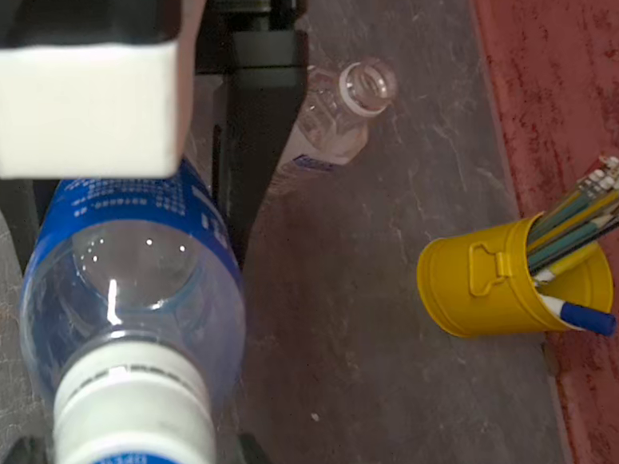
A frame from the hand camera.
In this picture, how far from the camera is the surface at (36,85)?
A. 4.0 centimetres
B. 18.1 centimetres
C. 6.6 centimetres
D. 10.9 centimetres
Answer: C. 6.6 centimetres
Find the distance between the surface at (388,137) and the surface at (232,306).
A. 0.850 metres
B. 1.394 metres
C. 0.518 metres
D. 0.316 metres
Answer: C. 0.518 metres
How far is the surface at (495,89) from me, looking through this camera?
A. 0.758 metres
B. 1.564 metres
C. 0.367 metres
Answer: A. 0.758 metres
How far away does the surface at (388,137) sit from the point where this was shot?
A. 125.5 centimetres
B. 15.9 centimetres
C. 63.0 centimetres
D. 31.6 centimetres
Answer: C. 63.0 centimetres
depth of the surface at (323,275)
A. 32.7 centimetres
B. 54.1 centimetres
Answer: B. 54.1 centimetres
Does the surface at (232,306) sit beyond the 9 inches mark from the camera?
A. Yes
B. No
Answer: B. No
